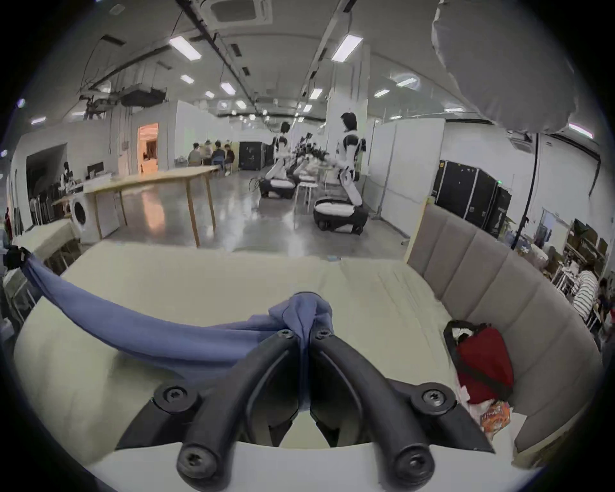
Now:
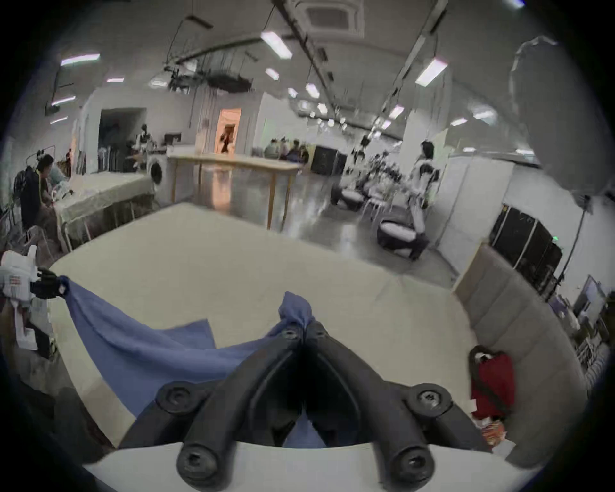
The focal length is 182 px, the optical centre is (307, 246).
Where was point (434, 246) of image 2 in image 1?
[377, 213]
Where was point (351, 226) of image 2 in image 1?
[287, 215]
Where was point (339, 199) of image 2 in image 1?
[269, 191]
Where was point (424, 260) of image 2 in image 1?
[370, 231]
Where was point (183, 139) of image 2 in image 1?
[106, 167]
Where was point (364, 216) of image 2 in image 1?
[297, 201]
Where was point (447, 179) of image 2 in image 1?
[376, 147]
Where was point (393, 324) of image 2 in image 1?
[340, 327]
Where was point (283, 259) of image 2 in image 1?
[196, 279]
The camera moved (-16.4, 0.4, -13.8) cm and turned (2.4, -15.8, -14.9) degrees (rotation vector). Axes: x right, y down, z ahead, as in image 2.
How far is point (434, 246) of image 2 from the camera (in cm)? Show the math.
Same point in image 1: (377, 213)
Lens distortion: too large to triangulate
Estimated depth ≈ 278.3 cm
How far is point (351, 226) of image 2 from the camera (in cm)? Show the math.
Same point in image 1: (287, 215)
Lens distortion: small
Without the rotation = (287, 215) rotated by (-2.4, 15.8, 14.9) degrees = (345, 225)
Disparity in x = 345 - 351 = -6 px, too small to triangulate
Estimated depth ≈ 303.5 cm
